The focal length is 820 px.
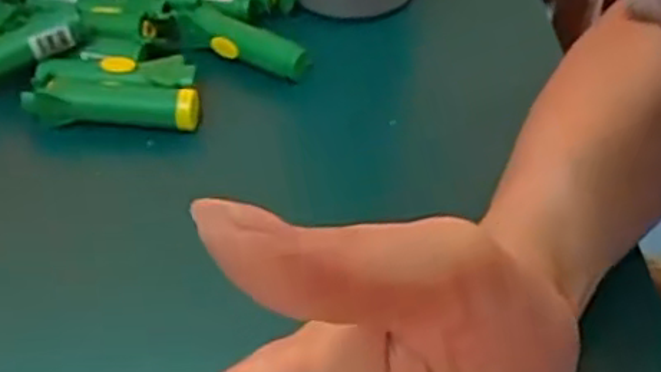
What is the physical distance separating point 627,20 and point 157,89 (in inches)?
8.07

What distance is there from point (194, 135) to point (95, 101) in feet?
0.161

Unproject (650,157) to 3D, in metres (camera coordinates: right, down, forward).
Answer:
(0.115, -0.011, 0.309)

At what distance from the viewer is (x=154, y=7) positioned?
435 mm

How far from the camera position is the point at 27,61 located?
1.291 ft

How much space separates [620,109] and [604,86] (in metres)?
0.018

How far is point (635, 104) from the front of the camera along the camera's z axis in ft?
0.988

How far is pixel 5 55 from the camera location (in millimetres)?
391

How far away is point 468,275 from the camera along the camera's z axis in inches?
6.61

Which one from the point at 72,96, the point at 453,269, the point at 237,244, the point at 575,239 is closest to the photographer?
the point at 237,244

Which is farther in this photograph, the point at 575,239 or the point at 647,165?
the point at 647,165

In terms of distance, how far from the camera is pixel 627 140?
0.952 ft

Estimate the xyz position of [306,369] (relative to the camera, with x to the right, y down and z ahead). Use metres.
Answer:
(-0.005, 0.036, 0.162)

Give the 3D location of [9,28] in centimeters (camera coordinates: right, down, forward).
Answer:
(-16.8, -8.2, 41.6)

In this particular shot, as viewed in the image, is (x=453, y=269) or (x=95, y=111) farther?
(x=95, y=111)

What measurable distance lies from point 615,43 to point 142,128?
20.8 cm

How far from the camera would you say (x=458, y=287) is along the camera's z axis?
166 mm

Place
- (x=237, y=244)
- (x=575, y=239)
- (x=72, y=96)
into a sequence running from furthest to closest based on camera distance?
(x=72, y=96), (x=575, y=239), (x=237, y=244)

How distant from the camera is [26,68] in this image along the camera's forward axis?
396mm

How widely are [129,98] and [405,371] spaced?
0.245 metres

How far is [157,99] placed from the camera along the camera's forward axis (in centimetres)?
37.8

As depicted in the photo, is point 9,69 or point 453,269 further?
point 9,69

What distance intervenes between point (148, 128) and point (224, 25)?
0.245 ft
